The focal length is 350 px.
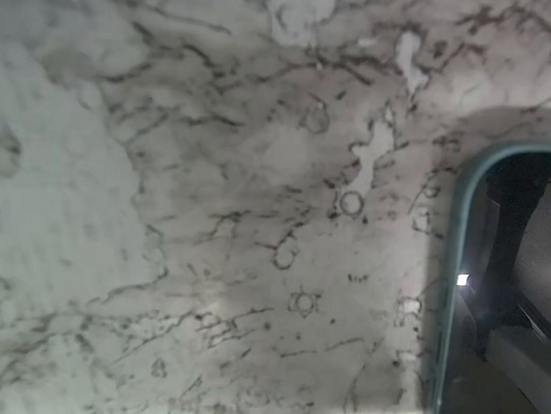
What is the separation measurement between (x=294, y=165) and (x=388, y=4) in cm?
3.5

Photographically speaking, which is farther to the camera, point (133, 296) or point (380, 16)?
point (133, 296)

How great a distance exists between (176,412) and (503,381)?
0.092 meters

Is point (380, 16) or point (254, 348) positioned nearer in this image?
point (380, 16)

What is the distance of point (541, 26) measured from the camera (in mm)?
65

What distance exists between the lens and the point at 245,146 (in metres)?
0.079

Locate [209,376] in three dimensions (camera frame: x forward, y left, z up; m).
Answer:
(0.095, 0.017, -0.042)

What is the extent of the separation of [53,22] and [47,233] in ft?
0.126

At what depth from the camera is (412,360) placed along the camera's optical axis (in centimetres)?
8.8

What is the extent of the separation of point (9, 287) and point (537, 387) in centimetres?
13.4

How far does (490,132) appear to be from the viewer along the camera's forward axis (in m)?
0.072

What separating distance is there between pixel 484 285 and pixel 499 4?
0.060 metres

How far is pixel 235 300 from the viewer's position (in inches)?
3.49

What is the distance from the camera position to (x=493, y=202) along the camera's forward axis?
7.3 centimetres

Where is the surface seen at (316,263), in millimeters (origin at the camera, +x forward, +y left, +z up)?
(84, -10, -13)

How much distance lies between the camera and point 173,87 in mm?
78

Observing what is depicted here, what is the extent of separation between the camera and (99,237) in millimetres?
88

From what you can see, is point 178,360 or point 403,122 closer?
point 403,122

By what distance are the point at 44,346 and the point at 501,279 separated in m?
0.114

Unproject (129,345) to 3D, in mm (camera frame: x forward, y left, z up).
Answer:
(95, 34, -32)

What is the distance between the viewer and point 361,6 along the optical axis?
0.070m
